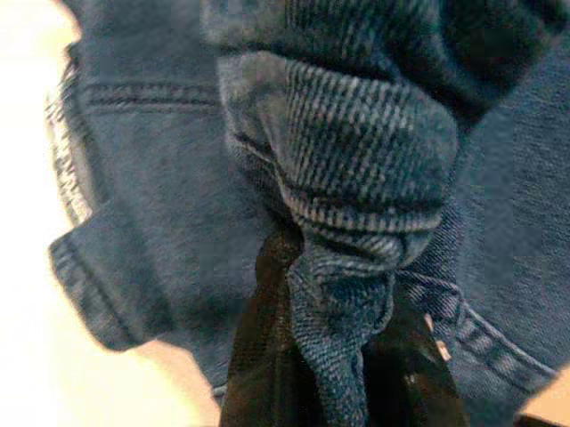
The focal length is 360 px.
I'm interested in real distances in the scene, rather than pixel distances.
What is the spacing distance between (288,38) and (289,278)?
39 mm

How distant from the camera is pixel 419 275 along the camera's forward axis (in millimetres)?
100

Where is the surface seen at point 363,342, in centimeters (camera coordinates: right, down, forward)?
(1.3, 2.1, 5.9)

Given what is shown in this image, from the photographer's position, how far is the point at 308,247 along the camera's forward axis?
0.197 ft

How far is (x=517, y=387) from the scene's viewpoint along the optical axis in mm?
116

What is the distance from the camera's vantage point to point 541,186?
0.103 meters

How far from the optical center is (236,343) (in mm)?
64

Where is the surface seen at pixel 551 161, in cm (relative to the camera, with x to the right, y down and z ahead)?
(7.5, -1.5, 10.1)

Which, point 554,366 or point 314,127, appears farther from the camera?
point 554,366

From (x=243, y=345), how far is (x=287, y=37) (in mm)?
51

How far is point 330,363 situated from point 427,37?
0.051 metres

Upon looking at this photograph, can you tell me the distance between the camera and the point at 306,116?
0.055 meters

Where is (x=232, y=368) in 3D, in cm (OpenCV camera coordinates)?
(-0.9, 2.7, 6.2)

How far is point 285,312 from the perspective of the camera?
0.061 metres

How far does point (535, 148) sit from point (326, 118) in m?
0.080

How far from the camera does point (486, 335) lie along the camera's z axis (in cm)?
11.2

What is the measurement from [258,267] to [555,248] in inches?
3.56

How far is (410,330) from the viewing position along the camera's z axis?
2.39 inches

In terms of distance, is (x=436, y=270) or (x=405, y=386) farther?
(x=436, y=270)

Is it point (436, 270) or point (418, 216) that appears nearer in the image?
point (418, 216)
